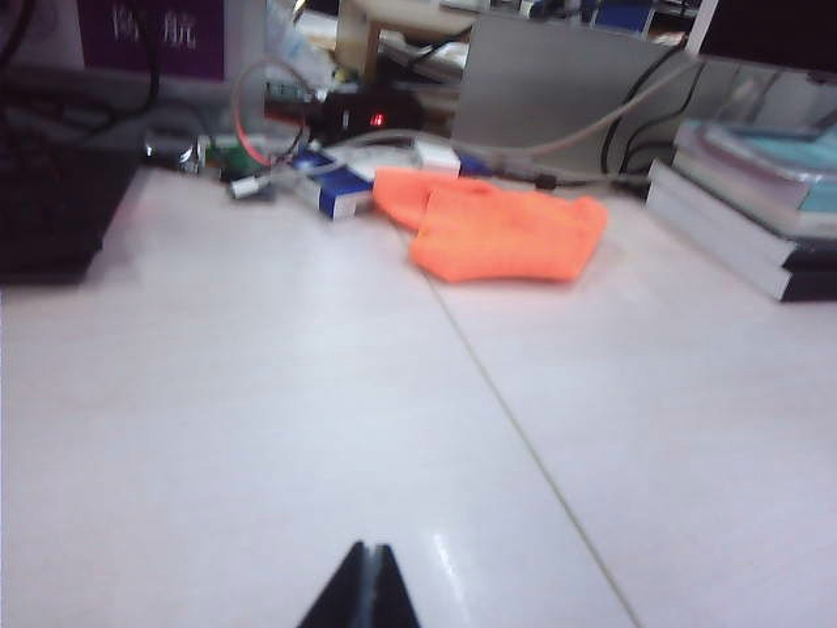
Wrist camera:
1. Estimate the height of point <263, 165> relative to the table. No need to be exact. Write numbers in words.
Two centimetres
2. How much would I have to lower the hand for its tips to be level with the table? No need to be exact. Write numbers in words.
Fourteen centimetres
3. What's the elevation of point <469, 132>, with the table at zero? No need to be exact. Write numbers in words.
Five centimetres
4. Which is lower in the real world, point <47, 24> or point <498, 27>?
Point <47, 24>
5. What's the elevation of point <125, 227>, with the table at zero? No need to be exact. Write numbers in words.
Zero centimetres
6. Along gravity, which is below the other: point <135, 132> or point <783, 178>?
Point <135, 132>
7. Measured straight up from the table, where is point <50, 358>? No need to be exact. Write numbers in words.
Zero centimetres
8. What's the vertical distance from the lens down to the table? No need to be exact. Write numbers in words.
Twenty-three centimetres
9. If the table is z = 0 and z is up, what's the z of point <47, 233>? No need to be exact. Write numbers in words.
Three centimetres
